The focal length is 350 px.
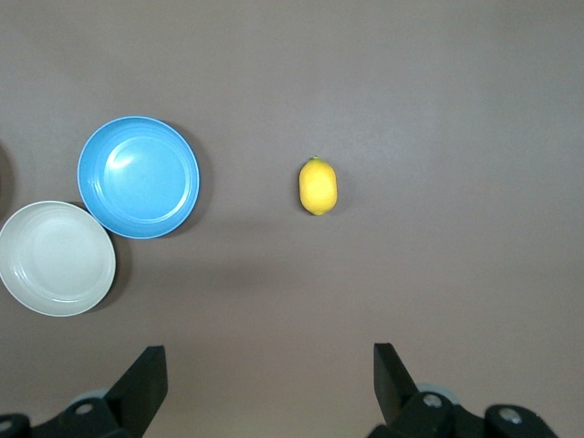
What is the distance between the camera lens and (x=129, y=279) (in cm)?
60.7

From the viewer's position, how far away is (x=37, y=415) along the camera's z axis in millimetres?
636

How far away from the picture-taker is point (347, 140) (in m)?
0.58

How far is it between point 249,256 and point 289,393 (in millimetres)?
258

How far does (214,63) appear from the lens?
565mm

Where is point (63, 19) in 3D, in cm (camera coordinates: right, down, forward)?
(-36.9, -32.1, 56.0)

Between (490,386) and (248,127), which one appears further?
(490,386)

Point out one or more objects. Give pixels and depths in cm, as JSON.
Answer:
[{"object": "blue plate", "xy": [140, 176], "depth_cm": 57.8}, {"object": "beige plate", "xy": [57, 258], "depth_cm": 59.2}, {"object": "yellow lemon", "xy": [318, 187], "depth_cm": 53.1}]

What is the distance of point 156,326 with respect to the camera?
2.021 ft

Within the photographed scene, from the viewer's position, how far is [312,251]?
598 millimetres

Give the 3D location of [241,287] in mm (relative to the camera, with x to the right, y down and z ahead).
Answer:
(-91, 116, 607)

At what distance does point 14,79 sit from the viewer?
22.49 inches

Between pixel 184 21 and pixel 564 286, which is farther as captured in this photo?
pixel 564 286

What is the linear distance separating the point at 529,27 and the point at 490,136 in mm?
176

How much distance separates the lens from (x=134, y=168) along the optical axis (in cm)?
57.6

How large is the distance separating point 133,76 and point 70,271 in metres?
0.34

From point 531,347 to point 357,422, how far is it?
33.5 centimetres

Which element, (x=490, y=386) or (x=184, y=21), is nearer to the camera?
(x=184, y=21)
